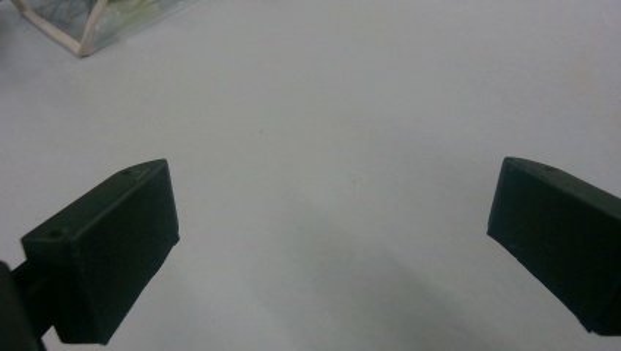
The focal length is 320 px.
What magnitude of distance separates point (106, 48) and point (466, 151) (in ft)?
1.133

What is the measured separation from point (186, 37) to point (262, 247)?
0.247 metres

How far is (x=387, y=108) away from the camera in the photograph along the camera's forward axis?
199 millimetres

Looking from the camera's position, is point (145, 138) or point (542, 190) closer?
point (542, 190)

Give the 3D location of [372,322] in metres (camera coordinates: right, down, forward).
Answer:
(0.025, 0.058, 0.125)

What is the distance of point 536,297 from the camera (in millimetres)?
121

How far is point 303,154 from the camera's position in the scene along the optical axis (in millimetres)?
186

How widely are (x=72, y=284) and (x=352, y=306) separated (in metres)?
0.101

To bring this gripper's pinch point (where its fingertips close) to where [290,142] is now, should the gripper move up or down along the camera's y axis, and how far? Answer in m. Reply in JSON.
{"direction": "up", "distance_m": 0.026}

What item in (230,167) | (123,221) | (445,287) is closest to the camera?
(123,221)

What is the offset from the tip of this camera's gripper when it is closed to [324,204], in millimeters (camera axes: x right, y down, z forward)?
(-1, 8, 51)

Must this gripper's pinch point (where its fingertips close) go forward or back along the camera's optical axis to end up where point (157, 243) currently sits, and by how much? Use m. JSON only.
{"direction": "back", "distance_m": 0.033}

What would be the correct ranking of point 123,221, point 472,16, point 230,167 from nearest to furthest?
point 123,221 → point 230,167 → point 472,16

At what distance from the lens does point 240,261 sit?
0.151 m

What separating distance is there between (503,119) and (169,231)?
0.180m

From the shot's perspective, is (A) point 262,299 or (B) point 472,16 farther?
(B) point 472,16

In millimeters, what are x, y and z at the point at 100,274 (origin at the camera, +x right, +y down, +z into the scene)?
(-40, 19, 60)

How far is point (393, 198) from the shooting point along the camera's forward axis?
0.521 ft

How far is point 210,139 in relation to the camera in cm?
20.7

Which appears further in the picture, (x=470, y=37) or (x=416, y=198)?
(x=470, y=37)

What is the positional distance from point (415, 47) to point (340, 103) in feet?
0.265

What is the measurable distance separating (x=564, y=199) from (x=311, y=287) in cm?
9.9

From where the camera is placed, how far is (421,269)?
0.442ft

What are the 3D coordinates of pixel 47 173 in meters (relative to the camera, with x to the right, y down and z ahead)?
(-0.177, -0.001, 0.213)

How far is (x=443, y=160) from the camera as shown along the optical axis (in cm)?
16.7

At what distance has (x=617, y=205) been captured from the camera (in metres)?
0.063

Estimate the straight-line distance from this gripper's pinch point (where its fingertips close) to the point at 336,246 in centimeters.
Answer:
4.4
